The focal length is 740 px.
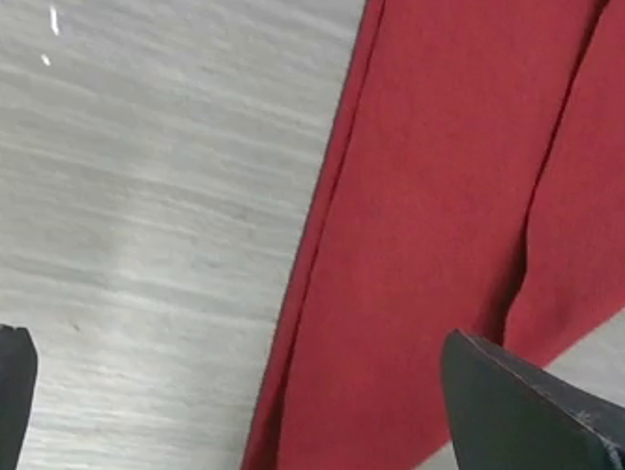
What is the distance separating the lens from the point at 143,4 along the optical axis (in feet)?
1.079

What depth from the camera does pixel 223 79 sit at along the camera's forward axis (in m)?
0.348

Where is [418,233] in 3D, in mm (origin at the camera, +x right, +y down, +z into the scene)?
(56, -1, 400)

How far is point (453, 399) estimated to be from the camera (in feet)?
0.471

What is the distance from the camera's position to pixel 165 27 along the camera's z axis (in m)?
0.334

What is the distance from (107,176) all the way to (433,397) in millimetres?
211

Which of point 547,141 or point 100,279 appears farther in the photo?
point 547,141

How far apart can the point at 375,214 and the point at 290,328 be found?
0.075m

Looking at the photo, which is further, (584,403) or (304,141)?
(304,141)

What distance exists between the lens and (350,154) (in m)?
0.379

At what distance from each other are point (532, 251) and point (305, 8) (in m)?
0.192

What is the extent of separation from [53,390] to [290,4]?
8.44 inches

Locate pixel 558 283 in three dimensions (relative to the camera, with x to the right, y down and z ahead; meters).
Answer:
(0.145, 0.029, 0.446)

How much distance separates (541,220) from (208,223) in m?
0.205

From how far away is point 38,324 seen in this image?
0.308 meters

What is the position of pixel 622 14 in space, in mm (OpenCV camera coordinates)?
(188, -135, 467)

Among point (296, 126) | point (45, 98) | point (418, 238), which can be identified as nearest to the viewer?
point (45, 98)

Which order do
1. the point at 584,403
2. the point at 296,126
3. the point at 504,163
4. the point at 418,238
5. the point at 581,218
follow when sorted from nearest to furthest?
the point at 584,403 → the point at 296,126 → the point at 418,238 → the point at 504,163 → the point at 581,218

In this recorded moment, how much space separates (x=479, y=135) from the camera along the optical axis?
1.375ft

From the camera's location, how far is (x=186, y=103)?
339 mm

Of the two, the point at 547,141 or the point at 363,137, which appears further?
the point at 547,141

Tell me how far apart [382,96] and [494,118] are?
0.076 meters

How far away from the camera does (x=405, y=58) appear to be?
1.293 ft
